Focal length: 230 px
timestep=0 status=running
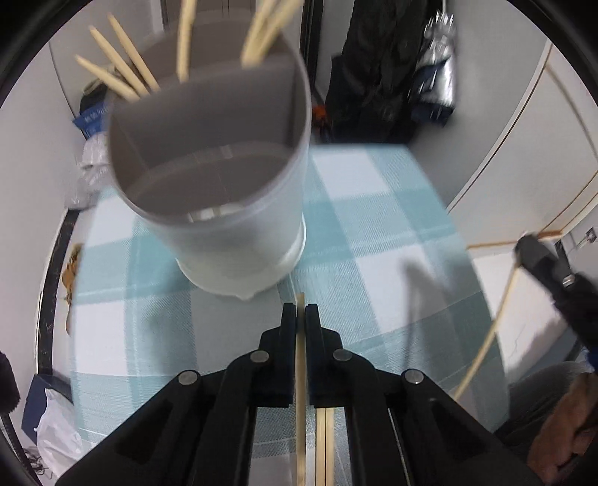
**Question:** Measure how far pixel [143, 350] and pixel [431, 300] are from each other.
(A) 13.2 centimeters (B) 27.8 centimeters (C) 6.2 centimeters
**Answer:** B

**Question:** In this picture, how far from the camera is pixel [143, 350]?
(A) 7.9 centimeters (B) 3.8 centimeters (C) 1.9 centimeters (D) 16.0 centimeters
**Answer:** D

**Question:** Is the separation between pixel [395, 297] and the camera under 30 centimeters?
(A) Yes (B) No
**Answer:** A

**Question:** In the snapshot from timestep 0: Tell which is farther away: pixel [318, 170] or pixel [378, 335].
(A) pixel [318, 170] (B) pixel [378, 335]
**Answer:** A

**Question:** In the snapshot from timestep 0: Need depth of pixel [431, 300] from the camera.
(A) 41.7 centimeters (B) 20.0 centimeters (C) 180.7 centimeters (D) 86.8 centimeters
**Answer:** B

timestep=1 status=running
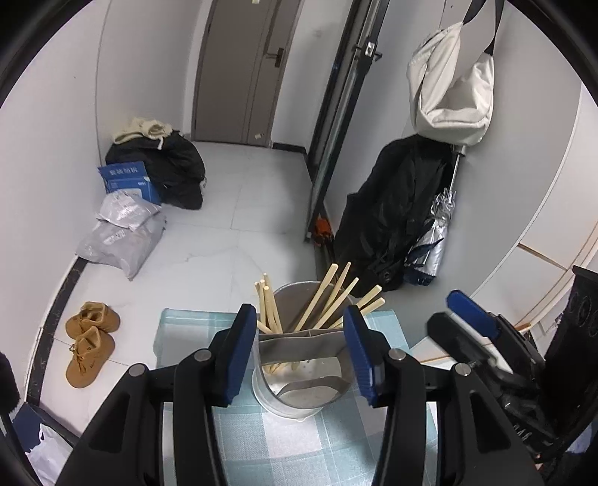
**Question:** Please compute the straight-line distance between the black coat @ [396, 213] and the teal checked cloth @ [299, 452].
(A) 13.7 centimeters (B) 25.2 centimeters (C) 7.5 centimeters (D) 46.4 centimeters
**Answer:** D

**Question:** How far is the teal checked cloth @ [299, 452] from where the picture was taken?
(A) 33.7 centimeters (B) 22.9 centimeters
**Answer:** B

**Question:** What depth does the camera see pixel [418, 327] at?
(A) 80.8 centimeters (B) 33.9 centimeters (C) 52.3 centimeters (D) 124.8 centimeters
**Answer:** C

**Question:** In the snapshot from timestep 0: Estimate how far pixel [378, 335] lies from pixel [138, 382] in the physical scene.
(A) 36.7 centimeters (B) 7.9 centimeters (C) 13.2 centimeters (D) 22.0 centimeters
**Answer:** D

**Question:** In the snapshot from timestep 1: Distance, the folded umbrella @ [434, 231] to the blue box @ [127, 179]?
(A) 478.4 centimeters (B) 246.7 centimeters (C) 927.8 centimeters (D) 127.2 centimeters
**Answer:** D

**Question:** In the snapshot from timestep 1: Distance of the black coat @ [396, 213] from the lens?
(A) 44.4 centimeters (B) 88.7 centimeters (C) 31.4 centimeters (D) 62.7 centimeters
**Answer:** A

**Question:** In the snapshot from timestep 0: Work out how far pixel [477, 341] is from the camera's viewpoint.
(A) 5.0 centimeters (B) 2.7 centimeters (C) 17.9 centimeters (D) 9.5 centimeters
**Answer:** C

